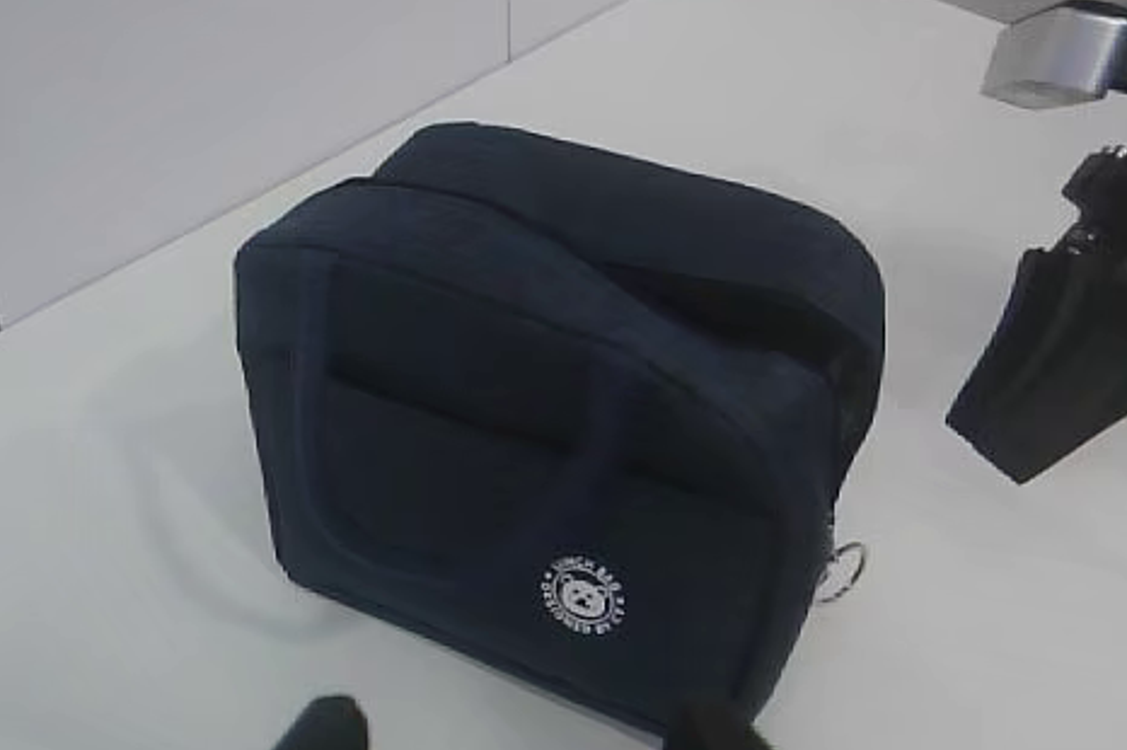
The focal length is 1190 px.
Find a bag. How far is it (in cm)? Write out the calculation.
Location: (545, 407)
Endpoints: (236, 312), (836, 503)
Apparent span = sqrt((836 - 236)^2 + (503 - 312)^2) = 630 px
Physical span ≈ 21.5 cm
Depth = focal length * physical span / apparent span = 1190 * 21.5 / 630 = 40.6 cm
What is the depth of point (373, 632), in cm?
52.3
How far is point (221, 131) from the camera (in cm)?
69.0
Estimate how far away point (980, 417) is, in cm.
38.9
